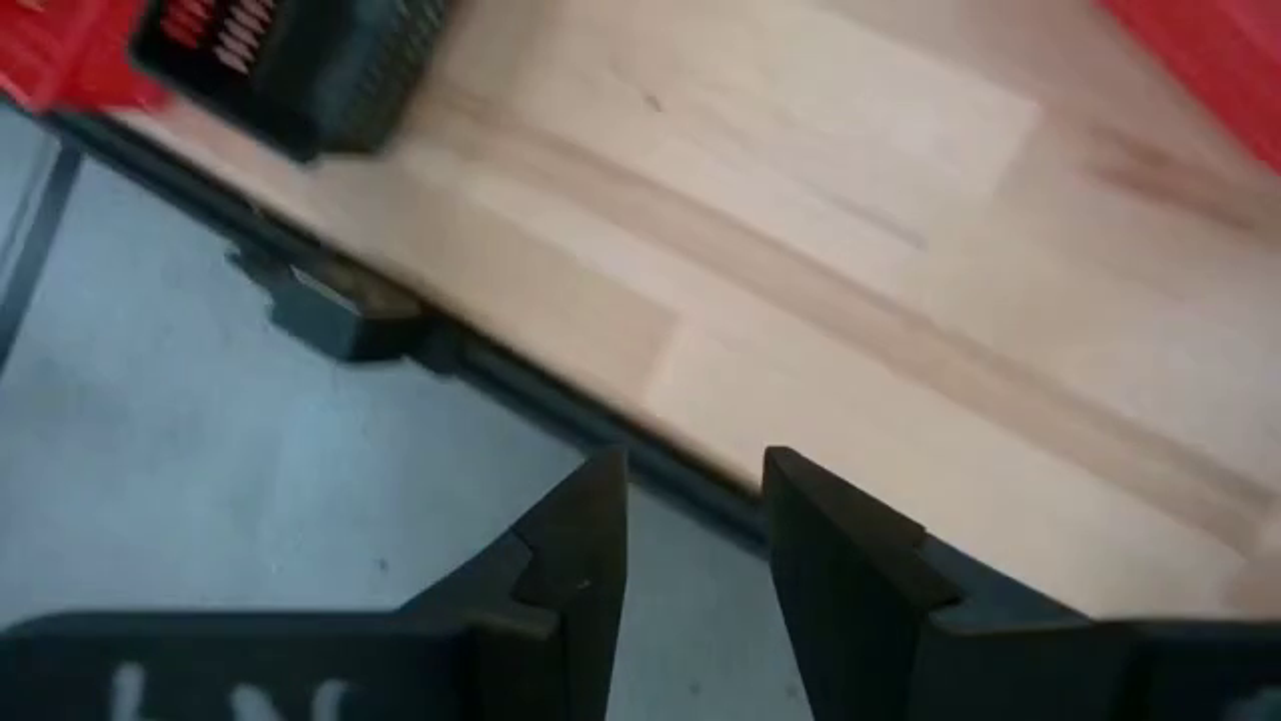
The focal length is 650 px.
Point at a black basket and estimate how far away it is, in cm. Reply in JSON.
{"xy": [301, 67], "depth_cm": 32.5}
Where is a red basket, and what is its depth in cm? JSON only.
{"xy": [65, 37], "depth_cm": 28.9}
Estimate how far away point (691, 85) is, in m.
0.282
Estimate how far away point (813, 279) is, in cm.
27.5
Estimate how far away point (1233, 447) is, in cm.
24.5
